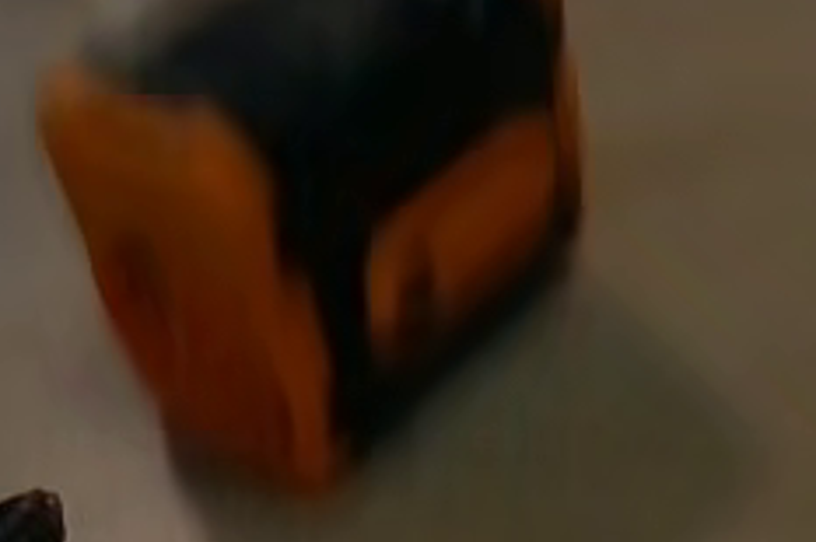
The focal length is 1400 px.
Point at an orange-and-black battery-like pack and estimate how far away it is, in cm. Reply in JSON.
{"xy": [320, 204], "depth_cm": 21.7}
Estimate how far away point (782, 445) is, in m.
0.245
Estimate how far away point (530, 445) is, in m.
0.254
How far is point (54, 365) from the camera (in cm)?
28.9
